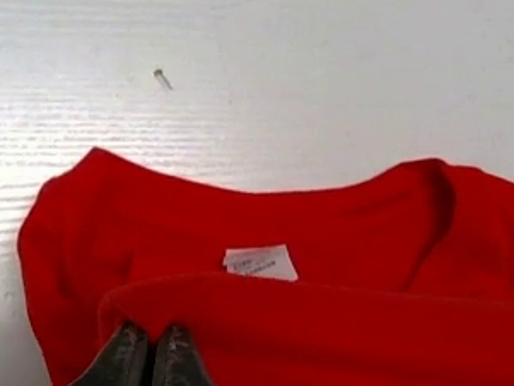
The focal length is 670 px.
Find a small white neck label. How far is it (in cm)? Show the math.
Pixel: (263, 262)
Opposite edges: (222, 262), (291, 262)
Span in the image = 291 - 222 = 69 px
Actual span ≈ 3.0 cm
Distance = focal length * actual span / span in the image = 670 * 3.0 / 69 = 29.1 cm
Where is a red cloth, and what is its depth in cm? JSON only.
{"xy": [449, 318], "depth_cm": 16.2}
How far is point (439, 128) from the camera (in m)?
0.307
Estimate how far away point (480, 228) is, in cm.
30.3
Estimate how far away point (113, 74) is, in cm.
27.3
